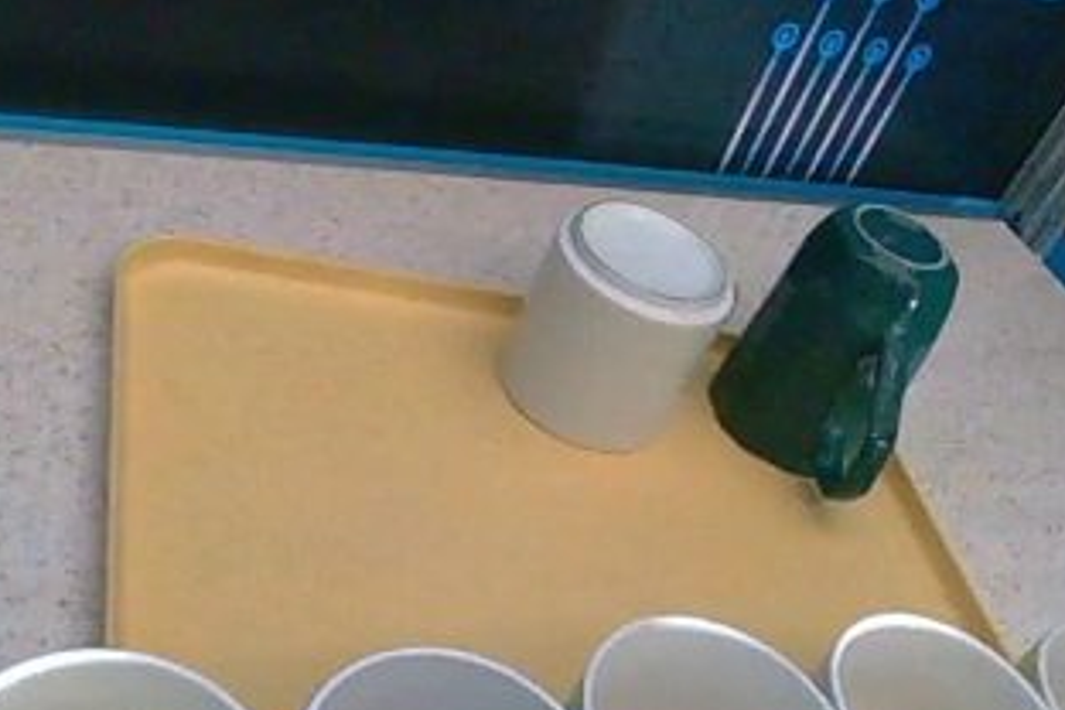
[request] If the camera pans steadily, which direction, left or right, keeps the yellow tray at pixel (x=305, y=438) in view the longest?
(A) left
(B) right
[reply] (A) left
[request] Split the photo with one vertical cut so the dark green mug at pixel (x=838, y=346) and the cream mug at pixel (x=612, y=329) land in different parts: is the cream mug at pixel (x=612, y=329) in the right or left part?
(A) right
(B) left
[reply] (B) left
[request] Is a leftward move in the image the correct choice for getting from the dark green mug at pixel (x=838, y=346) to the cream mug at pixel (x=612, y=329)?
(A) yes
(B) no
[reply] (A) yes
